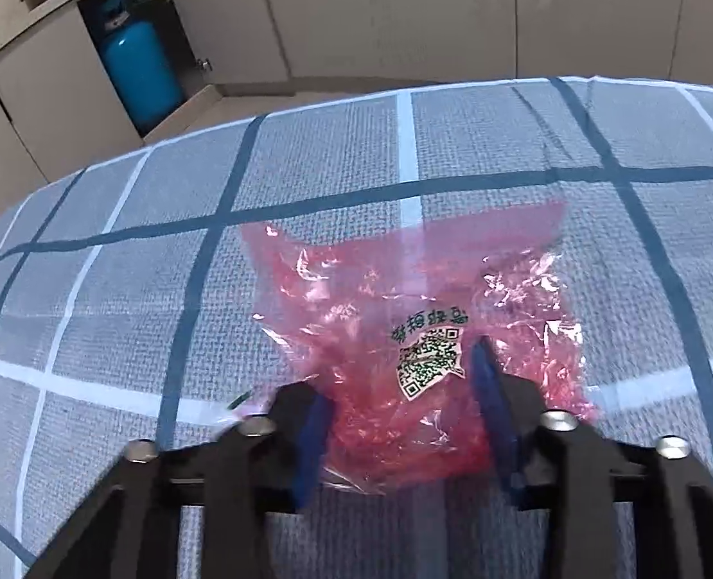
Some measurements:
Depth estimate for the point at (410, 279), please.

approx. 14.7 cm

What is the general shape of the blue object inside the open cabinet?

Roughly cylindrical

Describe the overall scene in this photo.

A crumpled, shiny pink plastic package lies on a blue checked cloth, with dark gripper fingers reaching in from the bottom of the view. Behind it are beige cabinets, one of them open with a blue container inside.

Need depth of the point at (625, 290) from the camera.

approx. 12.6 cm

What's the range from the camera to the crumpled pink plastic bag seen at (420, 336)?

approx. 12.6 cm

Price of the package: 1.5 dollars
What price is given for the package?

1.5 dollars

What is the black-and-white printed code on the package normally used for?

Being scanned for information

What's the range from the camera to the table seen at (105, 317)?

approx. 18.8 cm

